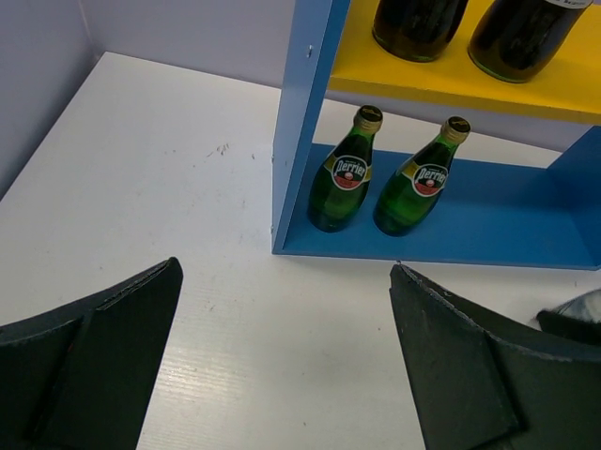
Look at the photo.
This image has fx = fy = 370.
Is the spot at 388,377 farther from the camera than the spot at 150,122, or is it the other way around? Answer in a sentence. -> It's the spot at 150,122.
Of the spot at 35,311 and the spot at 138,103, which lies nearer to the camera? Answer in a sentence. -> The spot at 35,311 is closer to the camera.
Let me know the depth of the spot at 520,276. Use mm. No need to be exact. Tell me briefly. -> Maybe 543 millimetres.
